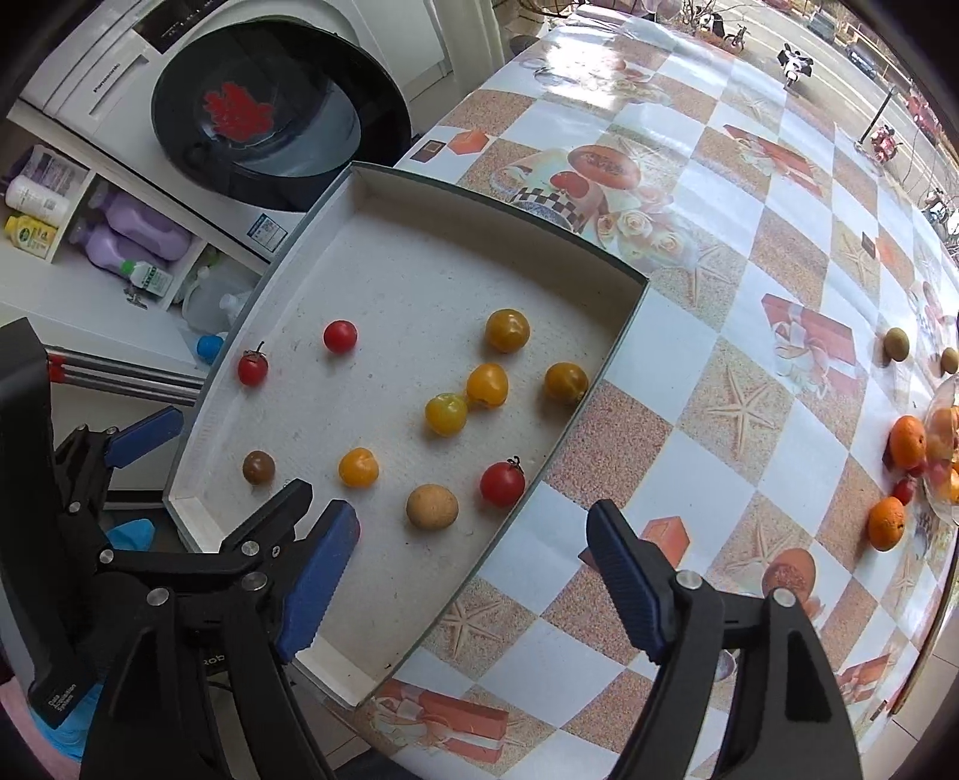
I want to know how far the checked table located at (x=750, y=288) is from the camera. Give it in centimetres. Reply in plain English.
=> Along the camera's viewing axis, the checked table located at (x=750, y=288) is 17 cm out.
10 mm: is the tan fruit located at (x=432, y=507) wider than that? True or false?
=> true
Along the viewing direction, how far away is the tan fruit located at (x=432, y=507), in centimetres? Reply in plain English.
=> Along the camera's viewing axis, the tan fruit located at (x=432, y=507) is 17 cm out.
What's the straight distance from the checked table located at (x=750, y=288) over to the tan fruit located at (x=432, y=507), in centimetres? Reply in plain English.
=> The distance separating the checked table located at (x=750, y=288) and the tan fruit located at (x=432, y=507) is roughly 23 cm.
